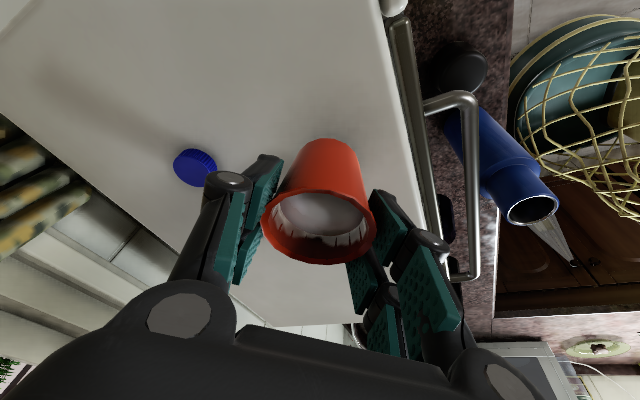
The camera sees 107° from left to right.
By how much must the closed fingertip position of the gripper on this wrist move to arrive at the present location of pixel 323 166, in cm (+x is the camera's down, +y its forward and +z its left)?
(-3.0, -1.2, -0.4)

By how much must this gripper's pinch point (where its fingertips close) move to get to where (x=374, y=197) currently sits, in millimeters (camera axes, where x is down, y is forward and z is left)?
(-15, 5, -32)

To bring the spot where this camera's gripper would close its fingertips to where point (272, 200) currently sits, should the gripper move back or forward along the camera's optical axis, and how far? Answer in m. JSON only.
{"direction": "back", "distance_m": 0.023}

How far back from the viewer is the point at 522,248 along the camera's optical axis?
116.0cm

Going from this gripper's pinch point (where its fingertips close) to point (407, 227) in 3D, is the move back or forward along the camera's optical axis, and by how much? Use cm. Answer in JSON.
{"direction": "back", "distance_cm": 2.5}

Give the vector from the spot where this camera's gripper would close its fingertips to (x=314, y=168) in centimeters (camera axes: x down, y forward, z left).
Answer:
(-2.9, -1.3, 0.0)

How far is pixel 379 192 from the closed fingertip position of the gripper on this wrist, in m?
0.04

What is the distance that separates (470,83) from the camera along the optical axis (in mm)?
372

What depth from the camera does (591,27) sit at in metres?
0.91

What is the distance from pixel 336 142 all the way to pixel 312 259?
0.07 meters

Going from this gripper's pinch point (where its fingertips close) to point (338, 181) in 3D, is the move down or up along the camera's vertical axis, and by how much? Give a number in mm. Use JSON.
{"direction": "up", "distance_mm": 22}

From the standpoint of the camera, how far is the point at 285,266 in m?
0.31

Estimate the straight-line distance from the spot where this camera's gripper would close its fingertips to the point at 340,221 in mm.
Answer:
14

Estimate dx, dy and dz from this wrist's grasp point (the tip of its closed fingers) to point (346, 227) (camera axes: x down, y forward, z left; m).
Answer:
(0.002, 0.006, -0.017)

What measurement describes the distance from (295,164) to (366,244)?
56mm

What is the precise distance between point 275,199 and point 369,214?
42mm

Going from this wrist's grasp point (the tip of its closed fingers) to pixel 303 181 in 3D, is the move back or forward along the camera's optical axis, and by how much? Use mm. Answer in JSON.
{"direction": "back", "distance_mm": 22}

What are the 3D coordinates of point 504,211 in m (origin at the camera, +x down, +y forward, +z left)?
(0.014, 0.298, -0.230)

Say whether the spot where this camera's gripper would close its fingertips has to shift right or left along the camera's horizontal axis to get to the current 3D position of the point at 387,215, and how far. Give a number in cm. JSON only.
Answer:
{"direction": "right", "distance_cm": 3.3}

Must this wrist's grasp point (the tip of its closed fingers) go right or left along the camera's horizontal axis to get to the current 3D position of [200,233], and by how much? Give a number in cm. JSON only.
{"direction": "left", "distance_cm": 2.8}
